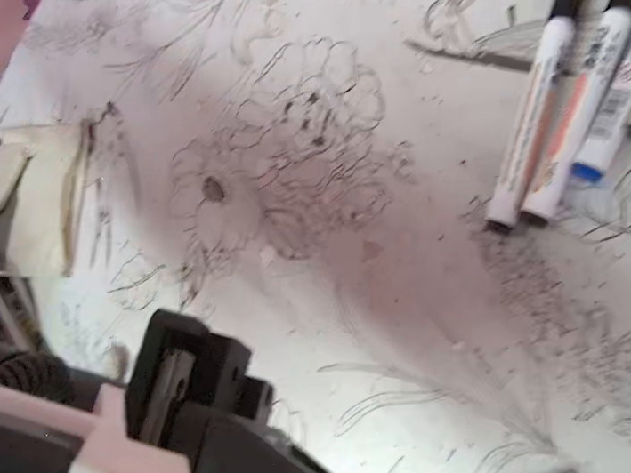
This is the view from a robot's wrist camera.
is the point at column 610, row 30 nearer to camera compared to the point at column 351, row 139
A: No
B: Yes
Answer:
B
Please report the distance between the lens and the point at column 385, row 350.
A: 0.334 m
B: 2.863 m
C: 1.400 m
D: 0.684 m
Answer:
A
How far does the camera sit from the point at column 409, row 226?
A: 0.623 m
B: 0.340 m
Answer:
B
Of the point at column 176, row 374 and the point at column 244, row 106, which sits deeper in the scene?
A: the point at column 176, row 374
B: the point at column 244, row 106
Answer:
B
From the camera, how far is the point at column 446, row 436?
A: 0.610 m
B: 0.311 m
C: 0.158 m
D: 0.081 m
Answer:
B
